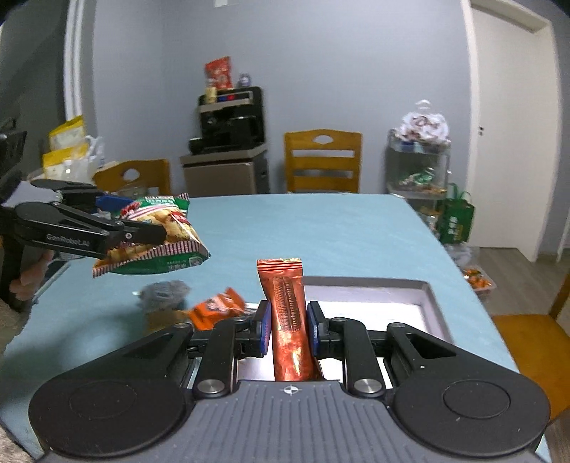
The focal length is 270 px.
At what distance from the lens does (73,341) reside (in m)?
0.269

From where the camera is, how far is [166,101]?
1.373 meters

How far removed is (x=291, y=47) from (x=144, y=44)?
0.892 meters

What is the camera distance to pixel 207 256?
257 mm

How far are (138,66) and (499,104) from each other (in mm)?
2242

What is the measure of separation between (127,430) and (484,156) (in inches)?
76.32

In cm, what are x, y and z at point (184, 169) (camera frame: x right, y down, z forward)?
(-55.2, -38.9, 123.3)

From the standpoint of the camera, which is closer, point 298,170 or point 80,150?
point 80,150

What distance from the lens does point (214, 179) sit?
1241mm

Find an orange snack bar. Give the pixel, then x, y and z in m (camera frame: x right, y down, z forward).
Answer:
(286,313), at (-0.003, 0.032, 0.125)

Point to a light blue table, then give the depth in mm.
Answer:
(321,228), 533 mm

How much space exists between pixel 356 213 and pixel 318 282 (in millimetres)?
321

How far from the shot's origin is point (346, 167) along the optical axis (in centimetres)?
131.7

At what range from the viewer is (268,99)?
1336 mm

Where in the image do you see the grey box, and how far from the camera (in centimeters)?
(374, 285), 30.9 centimeters

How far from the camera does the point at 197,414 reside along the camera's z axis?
0.151ft

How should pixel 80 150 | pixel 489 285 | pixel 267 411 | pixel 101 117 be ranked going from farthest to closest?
1. pixel 489 285
2. pixel 101 117
3. pixel 80 150
4. pixel 267 411

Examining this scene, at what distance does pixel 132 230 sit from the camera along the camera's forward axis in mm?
196

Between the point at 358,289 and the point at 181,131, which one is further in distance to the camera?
the point at 181,131

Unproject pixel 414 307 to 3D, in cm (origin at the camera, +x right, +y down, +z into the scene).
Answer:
(15.0, 7.6, 29.9)
